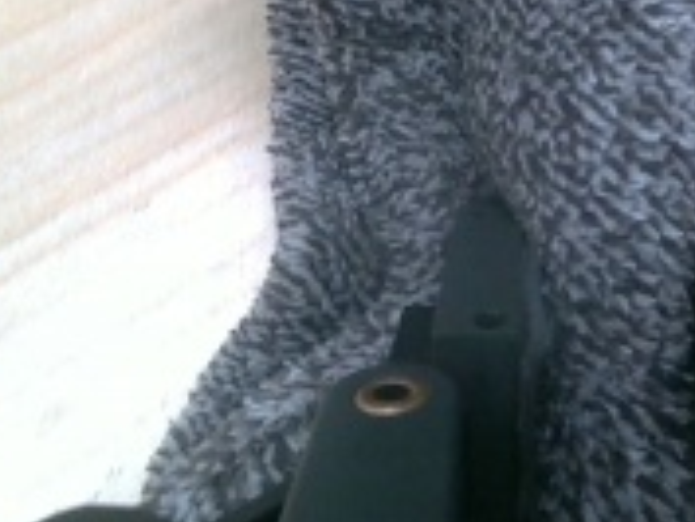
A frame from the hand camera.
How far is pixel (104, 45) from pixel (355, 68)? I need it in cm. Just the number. 5.1
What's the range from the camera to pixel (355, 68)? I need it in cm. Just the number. 9.3
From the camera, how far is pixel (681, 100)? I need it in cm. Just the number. 7.1
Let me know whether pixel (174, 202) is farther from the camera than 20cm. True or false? False
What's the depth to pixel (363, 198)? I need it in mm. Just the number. 95
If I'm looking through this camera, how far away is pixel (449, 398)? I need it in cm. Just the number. 6.7
